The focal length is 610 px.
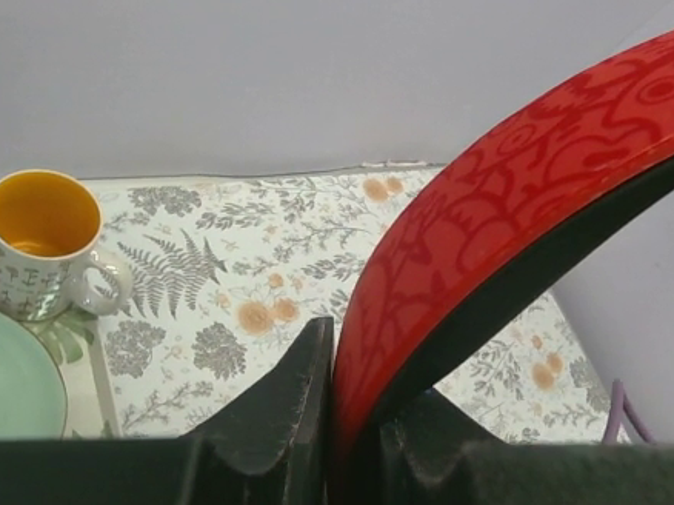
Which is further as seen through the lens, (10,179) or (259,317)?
(259,317)

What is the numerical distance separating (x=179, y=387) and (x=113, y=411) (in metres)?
0.067

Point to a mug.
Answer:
[37, 245]

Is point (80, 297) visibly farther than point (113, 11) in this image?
Yes

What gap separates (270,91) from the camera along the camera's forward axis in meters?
0.674

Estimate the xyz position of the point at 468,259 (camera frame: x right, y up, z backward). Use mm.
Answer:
(18, -1, -83)

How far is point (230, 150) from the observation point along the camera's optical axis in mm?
740

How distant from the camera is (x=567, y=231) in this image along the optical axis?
0.260 ft

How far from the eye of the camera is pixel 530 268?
8.2 centimetres

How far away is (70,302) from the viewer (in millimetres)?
567

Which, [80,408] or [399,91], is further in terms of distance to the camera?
[399,91]

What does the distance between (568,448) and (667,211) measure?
91.9cm

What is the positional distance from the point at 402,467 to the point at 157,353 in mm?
577

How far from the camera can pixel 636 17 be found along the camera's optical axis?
81.9cm

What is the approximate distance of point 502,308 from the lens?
8.7 cm

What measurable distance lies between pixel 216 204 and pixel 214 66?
0.177 metres

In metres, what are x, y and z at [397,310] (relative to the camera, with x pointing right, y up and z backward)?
(0.009, -0.009, -0.089)

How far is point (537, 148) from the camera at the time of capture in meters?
0.085
